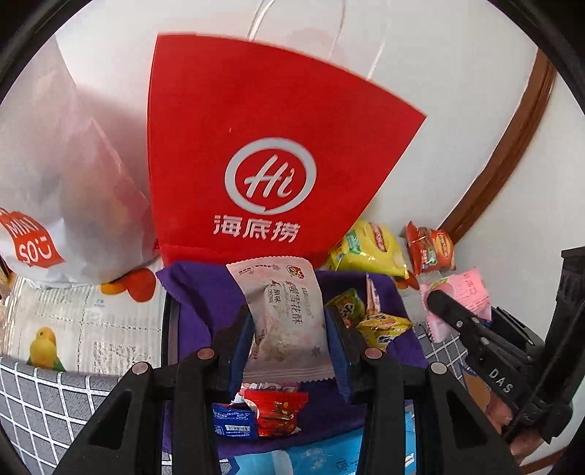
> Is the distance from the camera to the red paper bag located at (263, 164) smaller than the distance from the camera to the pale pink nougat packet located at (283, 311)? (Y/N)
N
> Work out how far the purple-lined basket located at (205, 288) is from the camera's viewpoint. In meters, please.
0.258
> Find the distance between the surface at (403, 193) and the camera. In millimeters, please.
427
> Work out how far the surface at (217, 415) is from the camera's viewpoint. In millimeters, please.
146
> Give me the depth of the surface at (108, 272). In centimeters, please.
20.7
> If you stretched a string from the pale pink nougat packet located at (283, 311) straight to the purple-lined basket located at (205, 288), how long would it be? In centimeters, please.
17.8
